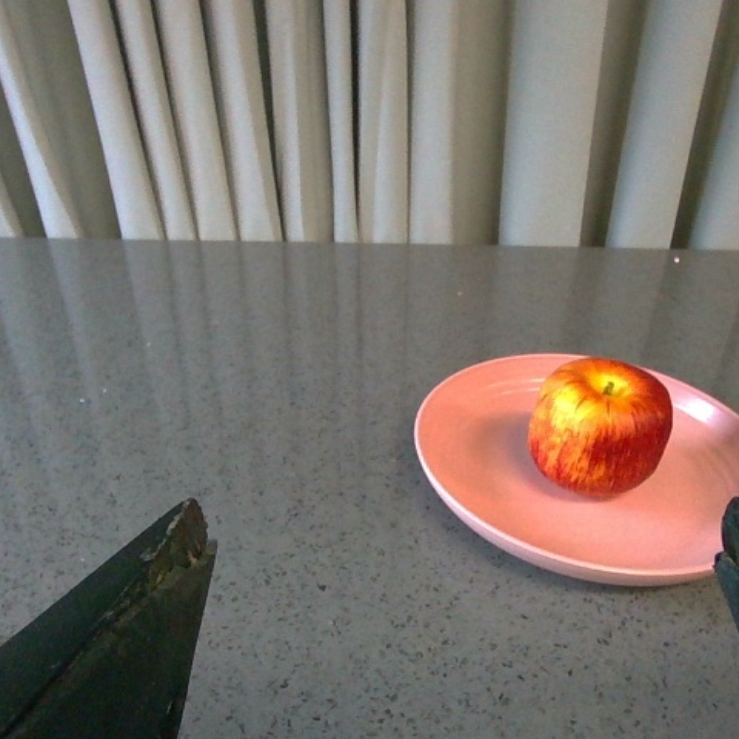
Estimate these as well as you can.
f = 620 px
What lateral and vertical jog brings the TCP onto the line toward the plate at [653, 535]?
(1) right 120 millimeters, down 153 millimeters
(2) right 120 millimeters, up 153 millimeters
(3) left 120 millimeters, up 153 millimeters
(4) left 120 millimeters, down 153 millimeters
1
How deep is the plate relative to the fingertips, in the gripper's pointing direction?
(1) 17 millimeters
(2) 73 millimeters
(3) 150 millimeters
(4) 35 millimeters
3
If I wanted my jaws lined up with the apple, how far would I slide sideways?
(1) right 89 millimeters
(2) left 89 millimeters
1
